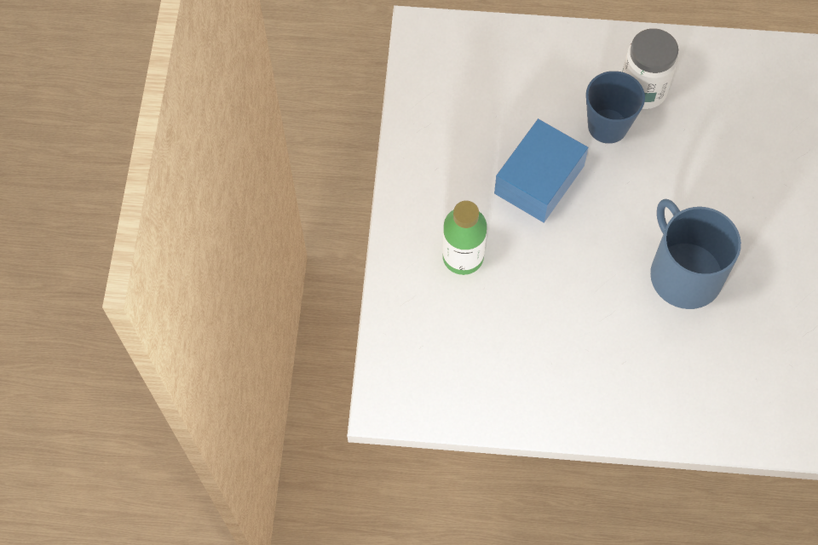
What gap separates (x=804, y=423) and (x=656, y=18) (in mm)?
1489

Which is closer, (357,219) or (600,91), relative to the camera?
(600,91)

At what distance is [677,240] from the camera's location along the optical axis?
5.548ft

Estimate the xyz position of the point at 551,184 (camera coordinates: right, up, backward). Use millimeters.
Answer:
(178, 110, -1684)

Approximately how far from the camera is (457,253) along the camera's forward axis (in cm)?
163.6

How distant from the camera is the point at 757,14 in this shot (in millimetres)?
2910

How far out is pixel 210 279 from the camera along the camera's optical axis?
1.679 meters

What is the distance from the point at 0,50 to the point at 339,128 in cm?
75.4

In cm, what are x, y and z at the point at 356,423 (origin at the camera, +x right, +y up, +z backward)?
(-6.3, -18.1, -161.5)

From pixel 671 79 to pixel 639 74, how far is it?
0.052 m

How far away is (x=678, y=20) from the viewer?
2.905m

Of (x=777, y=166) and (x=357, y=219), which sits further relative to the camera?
(x=357, y=219)

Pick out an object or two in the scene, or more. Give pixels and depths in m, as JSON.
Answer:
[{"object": "bottle", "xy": [464, 238], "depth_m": 1.606}, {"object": "mug", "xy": [696, 251], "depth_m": 1.698}]

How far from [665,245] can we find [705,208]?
0.071m

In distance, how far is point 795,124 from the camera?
1.775m

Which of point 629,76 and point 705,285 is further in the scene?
point 629,76

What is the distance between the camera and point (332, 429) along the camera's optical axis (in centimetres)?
254.3

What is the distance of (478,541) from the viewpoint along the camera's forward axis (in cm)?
245.6
